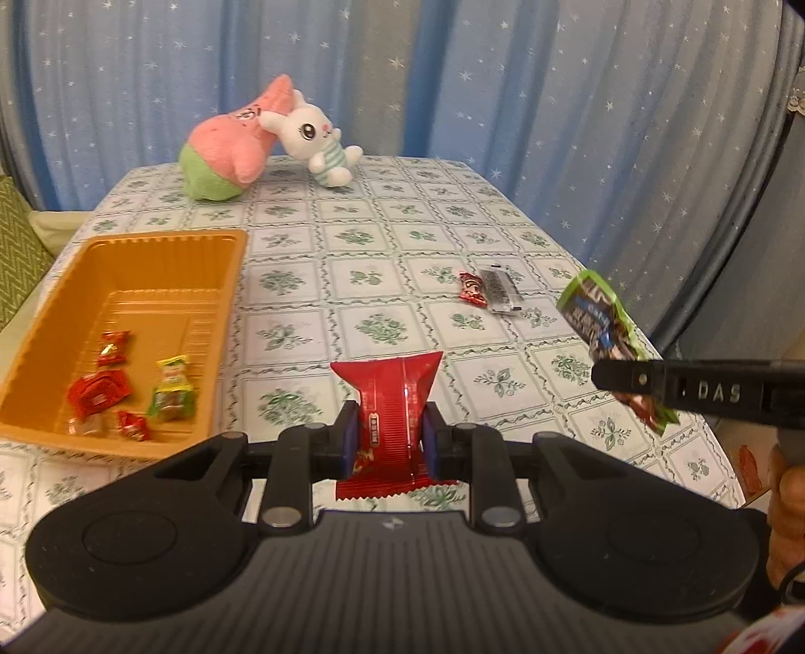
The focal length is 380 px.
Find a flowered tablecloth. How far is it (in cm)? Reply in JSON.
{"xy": [382, 241], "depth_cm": 51.6}
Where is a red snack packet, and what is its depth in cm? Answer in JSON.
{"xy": [390, 402], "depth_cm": 14.4}
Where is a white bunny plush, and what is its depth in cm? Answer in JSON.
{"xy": [315, 138], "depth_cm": 55.9}
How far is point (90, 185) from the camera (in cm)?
89.1
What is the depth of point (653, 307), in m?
1.150
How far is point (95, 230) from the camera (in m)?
0.453
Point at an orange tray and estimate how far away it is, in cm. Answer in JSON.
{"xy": [150, 262], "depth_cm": 36.7}
